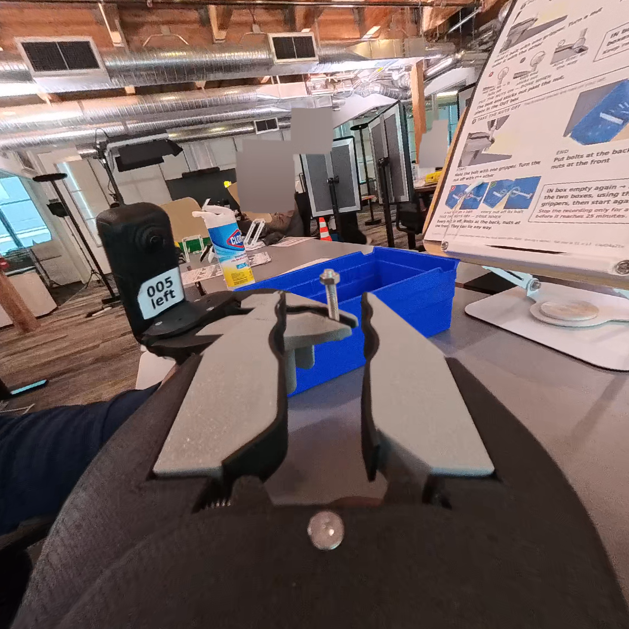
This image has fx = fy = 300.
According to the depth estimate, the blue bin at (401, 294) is 37 cm from the camera.
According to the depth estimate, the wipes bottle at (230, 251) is 84 cm from the camera.
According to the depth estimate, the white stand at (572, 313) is 38 cm from the camera.
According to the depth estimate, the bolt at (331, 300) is 17 cm from the camera.
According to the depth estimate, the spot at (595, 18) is 30 cm from the camera.
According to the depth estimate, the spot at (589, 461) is 22 cm from the camera.
